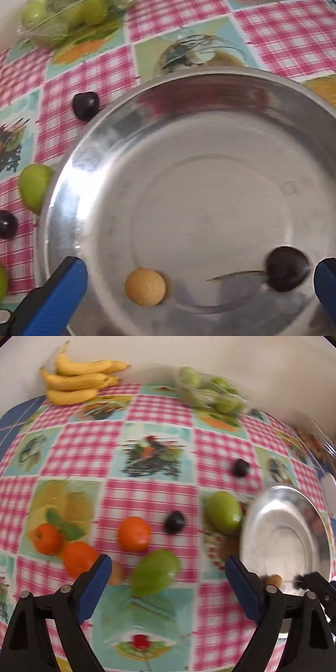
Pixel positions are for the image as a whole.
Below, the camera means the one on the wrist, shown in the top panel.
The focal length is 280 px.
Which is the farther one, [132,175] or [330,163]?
[132,175]

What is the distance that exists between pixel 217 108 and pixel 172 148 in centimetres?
4.8

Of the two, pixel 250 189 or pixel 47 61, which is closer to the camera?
pixel 250 189

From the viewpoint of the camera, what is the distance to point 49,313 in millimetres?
79

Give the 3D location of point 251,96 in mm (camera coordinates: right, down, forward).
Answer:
(63, -55, 196)

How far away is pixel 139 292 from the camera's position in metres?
0.157

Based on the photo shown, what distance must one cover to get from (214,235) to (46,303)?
0.407 ft

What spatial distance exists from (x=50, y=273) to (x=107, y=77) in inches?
8.10

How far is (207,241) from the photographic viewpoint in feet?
0.584

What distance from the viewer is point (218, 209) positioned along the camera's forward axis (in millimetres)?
185

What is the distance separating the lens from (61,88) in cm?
30.2

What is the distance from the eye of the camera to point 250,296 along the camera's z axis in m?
0.153

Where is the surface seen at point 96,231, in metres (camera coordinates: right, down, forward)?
(-0.056, 0.049, 0.204)

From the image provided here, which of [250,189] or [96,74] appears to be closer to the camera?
[250,189]

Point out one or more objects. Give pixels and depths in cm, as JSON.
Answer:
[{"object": "dark cherry", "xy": [287, 268], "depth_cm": 13.6}, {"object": "small tan fruit", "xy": [146, 286], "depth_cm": 15.9}, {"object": "steel bowl", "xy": [149, 114], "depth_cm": 21.9}]

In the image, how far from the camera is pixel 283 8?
0.262m

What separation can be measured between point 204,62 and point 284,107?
103 mm

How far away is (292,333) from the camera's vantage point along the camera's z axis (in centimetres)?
13.2
